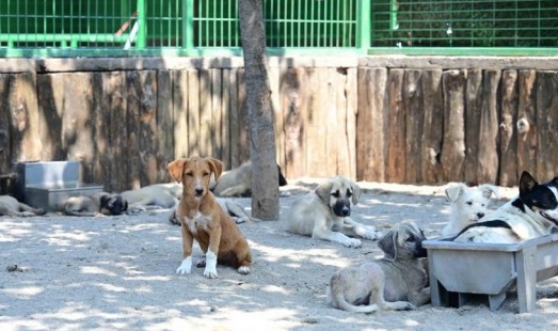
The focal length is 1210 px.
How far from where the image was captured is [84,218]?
12.4 m

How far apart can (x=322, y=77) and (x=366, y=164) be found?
1288 mm

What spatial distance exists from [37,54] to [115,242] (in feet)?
11.5

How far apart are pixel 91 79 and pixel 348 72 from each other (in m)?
3.86

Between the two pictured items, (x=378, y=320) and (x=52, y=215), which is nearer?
(x=378, y=320)

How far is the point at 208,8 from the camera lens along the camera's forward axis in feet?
49.7

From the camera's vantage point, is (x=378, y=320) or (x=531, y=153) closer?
(x=378, y=320)

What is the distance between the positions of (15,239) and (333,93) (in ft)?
20.4

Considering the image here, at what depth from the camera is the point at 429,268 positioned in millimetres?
8130

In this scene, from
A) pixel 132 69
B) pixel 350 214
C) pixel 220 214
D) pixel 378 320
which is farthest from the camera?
pixel 132 69

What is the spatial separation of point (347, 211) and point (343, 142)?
507 cm

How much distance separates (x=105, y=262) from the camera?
970 cm

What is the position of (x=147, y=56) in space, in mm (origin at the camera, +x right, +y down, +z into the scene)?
(-1566, -1305, 14473)

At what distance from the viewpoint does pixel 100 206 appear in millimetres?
12828

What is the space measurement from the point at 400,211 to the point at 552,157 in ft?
7.61

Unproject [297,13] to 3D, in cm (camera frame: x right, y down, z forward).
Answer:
(24, -200, 1601)

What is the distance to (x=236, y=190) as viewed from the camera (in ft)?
46.9

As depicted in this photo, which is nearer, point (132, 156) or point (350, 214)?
point (350, 214)

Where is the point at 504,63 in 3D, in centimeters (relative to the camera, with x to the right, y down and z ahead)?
(269, -122, 1451)

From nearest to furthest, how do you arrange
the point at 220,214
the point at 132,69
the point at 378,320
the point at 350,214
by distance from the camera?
the point at 378,320, the point at 220,214, the point at 350,214, the point at 132,69

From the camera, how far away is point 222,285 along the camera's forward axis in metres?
8.87

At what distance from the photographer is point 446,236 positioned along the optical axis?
929 centimetres

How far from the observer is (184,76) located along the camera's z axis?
1458 centimetres
